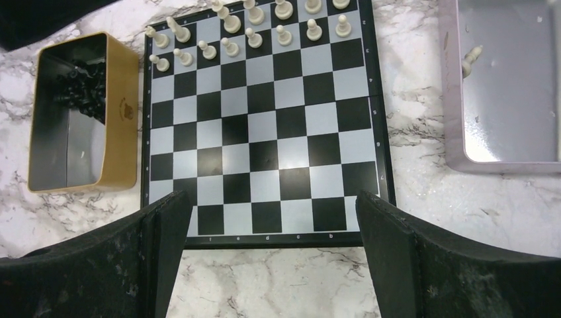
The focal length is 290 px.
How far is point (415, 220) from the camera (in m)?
0.100
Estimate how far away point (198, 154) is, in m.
0.324
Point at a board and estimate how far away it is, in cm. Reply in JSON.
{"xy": [265, 129], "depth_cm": 30.6}
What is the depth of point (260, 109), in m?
0.311
